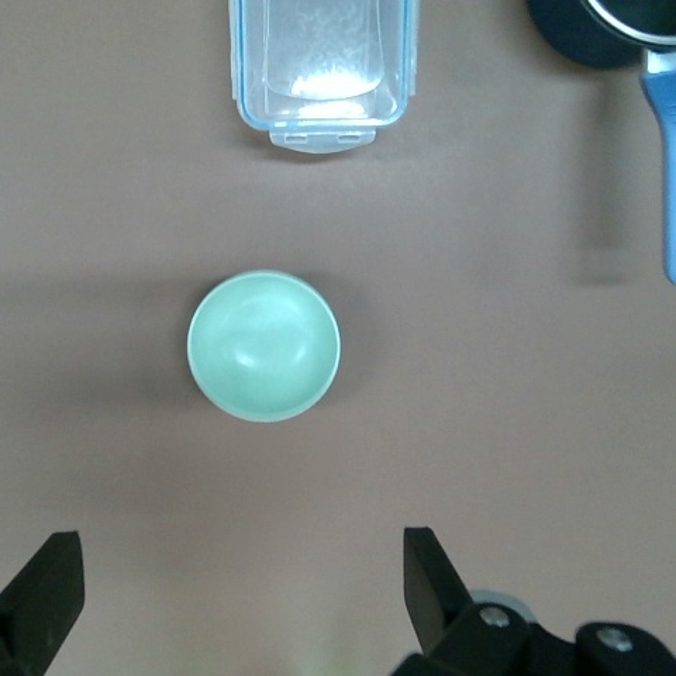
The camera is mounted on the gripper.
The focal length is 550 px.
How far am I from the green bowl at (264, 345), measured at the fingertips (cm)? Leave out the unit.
35.7
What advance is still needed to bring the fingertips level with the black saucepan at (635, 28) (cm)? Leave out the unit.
25.4
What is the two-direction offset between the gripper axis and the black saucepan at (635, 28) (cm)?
right 26.9 and up 25.6
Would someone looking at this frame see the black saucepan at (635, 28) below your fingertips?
no
